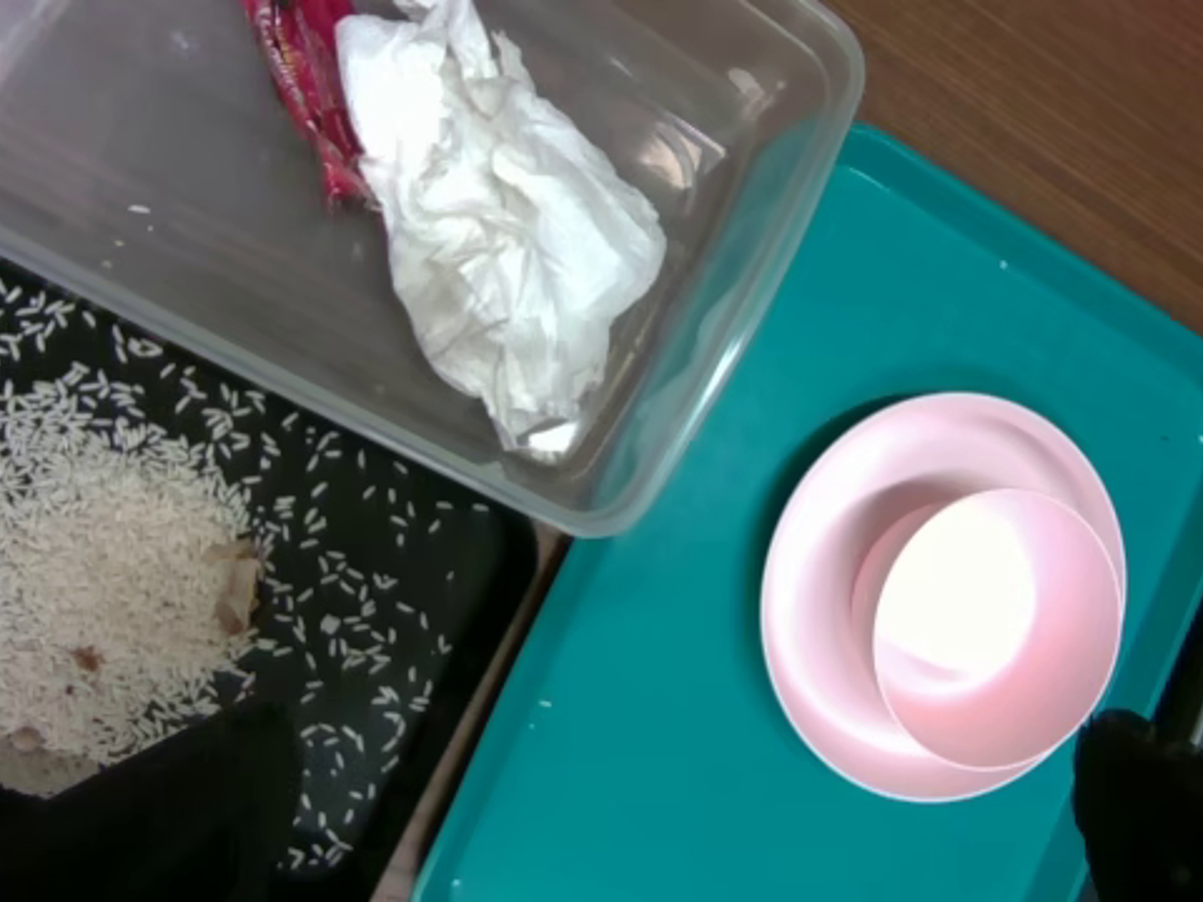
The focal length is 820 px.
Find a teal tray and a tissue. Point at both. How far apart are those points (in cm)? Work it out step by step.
Teal tray: at (647, 790), depth ≈ 35.9 cm
Tissue: at (525, 234), depth ≈ 30.1 cm
Gap in the image plane ≈ 23.4 cm
Depth gap = 35.9 - 30.1 = 5.8 cm
Distance = √(gap in the image plane² + depth gap²) = √(23.4² + 5.8²) = 24.1 cm
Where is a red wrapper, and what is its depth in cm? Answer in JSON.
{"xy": [314, 71], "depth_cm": 27.4}
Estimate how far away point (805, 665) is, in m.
0.36
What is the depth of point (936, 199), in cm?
37.5
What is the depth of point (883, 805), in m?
0.39
